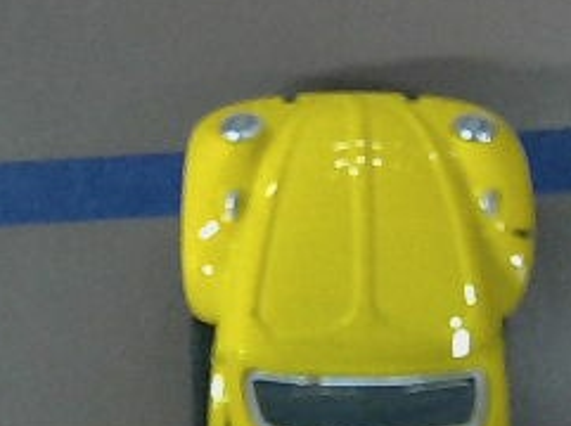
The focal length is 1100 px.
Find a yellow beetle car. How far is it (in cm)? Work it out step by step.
Position in the image: (358, 226)
Opposite edges: (207, 408), (508, 408)
Apparent size = 508 - 207 = 301 px
True size: about 3.8 cm
Distance from the camera = focal length * true size / apparent size = 1100 * 3.8 / 301 = 13.9 cm
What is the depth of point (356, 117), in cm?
15.0
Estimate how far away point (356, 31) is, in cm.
17.6
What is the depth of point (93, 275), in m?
0.177
